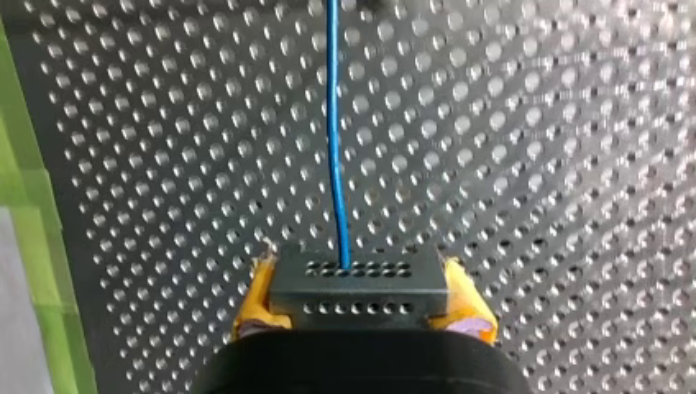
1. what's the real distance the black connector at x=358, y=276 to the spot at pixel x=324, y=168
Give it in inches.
~8.2 inches.
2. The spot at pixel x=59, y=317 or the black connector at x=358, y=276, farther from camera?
The spot at pixel x=59, y=317.
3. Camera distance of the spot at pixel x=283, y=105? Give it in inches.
~12.3 inches.
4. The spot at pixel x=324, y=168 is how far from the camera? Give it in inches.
~12.5 inches.
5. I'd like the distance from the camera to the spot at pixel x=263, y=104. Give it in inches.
~12.4 inches.
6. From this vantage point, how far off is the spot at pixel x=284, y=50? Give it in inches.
~12.0 inches.
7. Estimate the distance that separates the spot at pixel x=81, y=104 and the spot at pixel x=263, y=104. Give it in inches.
~5.1 inches.
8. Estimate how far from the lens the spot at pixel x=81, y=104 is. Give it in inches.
~13.3 inches.
